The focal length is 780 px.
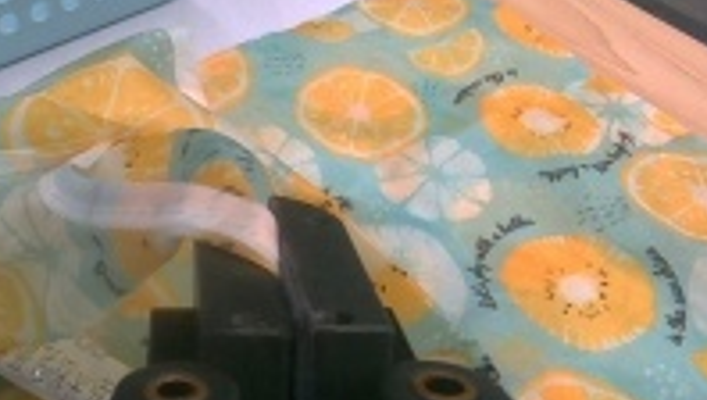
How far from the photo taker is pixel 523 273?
0.900 ft

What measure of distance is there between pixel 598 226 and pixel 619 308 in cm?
3.2

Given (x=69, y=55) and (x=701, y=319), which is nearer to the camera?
(x=701, y=319)

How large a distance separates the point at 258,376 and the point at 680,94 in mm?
351

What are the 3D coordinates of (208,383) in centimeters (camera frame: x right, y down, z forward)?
(-1.3, 1.7, 7.0)

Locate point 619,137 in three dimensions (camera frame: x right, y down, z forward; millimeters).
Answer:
(97, -23, 320)

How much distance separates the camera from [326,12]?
370 mm

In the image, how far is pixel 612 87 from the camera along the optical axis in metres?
0.34

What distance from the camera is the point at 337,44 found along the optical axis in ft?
1.12

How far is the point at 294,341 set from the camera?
0.08 meters

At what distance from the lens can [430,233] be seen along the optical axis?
0.924 ft

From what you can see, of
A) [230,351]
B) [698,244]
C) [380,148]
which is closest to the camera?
[230,351]

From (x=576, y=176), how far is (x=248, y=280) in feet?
0.76

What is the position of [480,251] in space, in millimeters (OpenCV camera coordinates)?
(41, 18, 279)

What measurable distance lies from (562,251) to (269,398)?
0.22 meters

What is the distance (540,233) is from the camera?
0.938 ft

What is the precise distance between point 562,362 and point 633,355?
0.87 inches

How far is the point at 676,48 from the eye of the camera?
41.3 centimetres

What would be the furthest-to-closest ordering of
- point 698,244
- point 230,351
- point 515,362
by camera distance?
point 698,244
point 515,362
point 230,351

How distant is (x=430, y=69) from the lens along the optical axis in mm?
340

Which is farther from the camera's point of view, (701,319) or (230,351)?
(701,319)

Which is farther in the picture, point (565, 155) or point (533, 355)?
point (565, 155)

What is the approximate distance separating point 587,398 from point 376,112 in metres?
0.13
